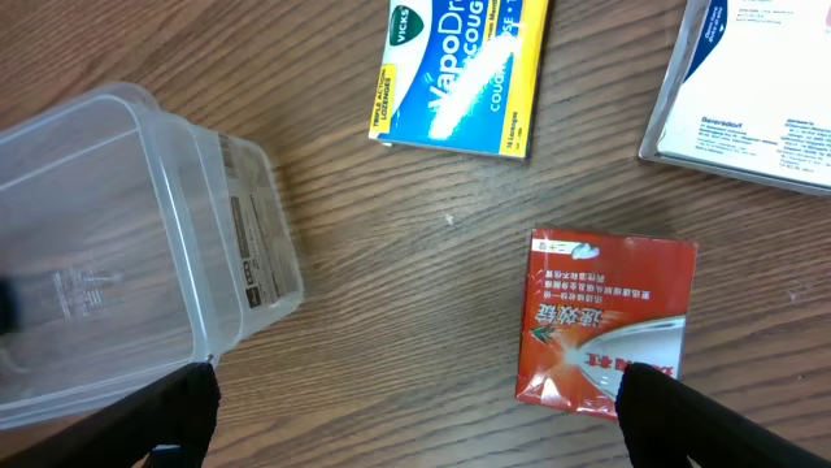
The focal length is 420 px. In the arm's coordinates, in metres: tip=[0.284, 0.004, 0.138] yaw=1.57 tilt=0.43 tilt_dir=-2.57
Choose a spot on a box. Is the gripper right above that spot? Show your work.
Box: pixel (610, 281)
Going straight down, the gripper lands at: (477, 276)
Gap right in the picture ≈ 0.064 m
Gap up in the picture ≈ 0.005 m
Picture right, in the arm's axes = (cos(yaw), sin(yaw)) = (cos(1.57), sin(1.57)) = (0.001, 1.000)
Picture up, in the arm's axes = (-sin(yaw), cos(yaw)) = (-1.000, 0.001)
Move = gap right × picture right + gap up × picture up = 0.064 × (0.001, 1.000) + 0.005 × (-1.000, 0.001) = (-0.005, 0.064) m
Target = tip + move = (0.284, 0.004) + (-0.005, 0.064) = (0.279, 0.068) m
Length of the move = √((-0.005)² + 0.064²) = 0.064 m
Lined up (within 0.02 m)? 0.064 ≥ 0.02, so no
